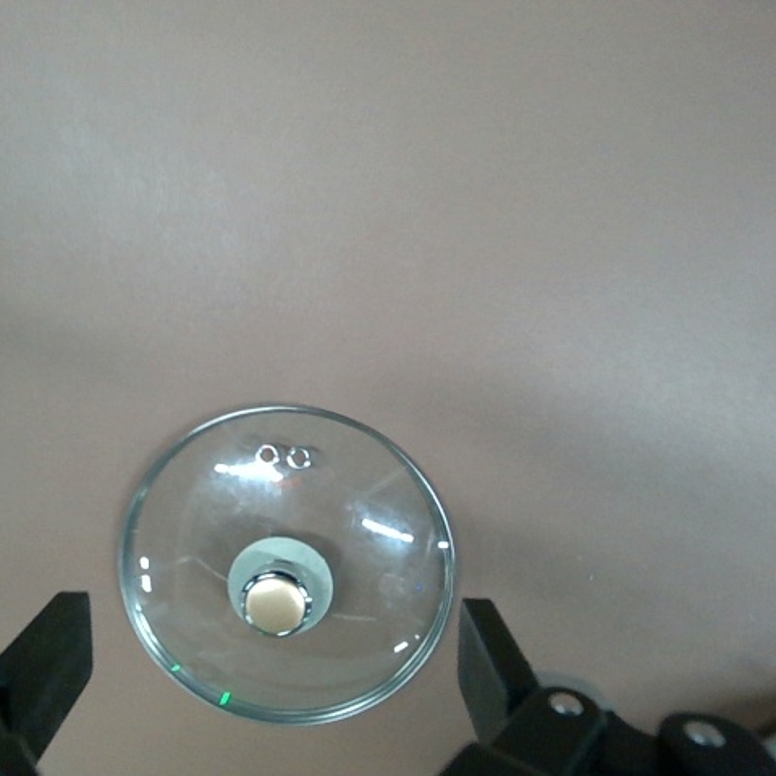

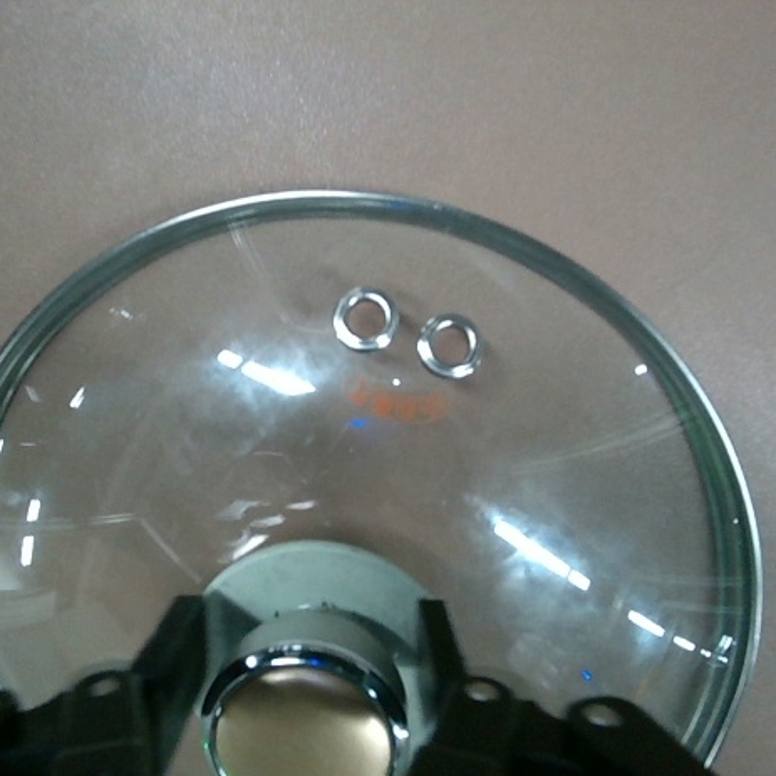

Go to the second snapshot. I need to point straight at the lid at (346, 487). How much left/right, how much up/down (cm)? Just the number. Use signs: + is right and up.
[+0.9, +3.7]
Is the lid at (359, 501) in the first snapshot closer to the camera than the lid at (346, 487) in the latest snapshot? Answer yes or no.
No.
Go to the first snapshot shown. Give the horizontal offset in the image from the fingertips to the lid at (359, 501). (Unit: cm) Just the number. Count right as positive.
+4.1
